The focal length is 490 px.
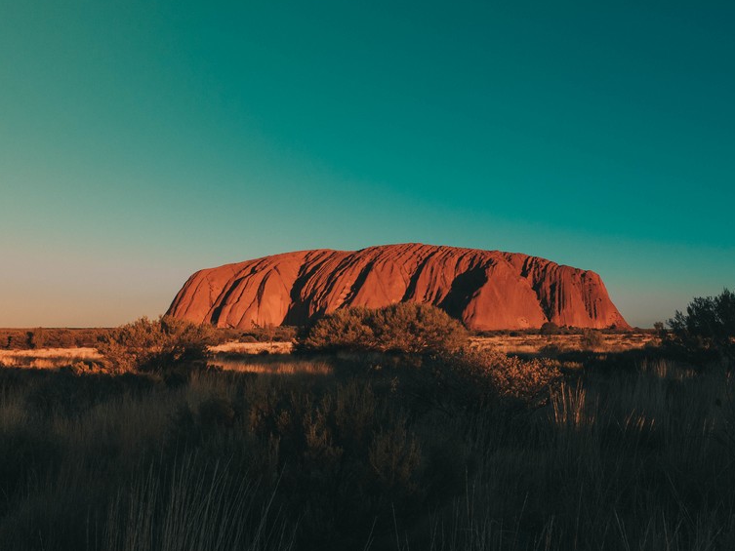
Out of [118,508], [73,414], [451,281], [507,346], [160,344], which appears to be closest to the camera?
[118,508]

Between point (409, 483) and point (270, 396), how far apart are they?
1.83 metres

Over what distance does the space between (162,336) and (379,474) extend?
13685mm

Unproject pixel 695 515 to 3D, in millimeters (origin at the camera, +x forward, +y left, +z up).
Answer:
(3221, -2285, -1678)

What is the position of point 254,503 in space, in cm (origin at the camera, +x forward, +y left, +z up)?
(325, 72, -148)

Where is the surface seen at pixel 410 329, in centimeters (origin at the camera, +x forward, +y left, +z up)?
(1906, -174, -214)

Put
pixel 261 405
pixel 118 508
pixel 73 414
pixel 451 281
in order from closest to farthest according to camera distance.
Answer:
pixel 118 508 < pixel 261 405 < pixel 73 414 < pixel 451 281

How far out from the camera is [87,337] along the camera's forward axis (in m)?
40.5

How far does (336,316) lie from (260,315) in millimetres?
58237

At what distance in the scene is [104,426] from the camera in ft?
20.5

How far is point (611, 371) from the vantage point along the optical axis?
11.1 meters

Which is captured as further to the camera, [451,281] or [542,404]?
[451,281]

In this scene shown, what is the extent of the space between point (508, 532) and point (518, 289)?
245ft

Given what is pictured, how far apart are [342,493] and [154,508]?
129 centimetres

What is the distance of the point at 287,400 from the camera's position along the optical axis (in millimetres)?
4636

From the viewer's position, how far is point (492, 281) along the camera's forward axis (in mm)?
72625

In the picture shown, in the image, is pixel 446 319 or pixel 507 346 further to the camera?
pixel 507 346

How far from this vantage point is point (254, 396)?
465 cm

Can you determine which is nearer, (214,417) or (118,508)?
(118,508)

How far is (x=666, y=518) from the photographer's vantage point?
320 centimetres

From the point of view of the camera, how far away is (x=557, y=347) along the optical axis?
78.4 ft

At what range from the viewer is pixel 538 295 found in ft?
254

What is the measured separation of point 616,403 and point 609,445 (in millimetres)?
1823
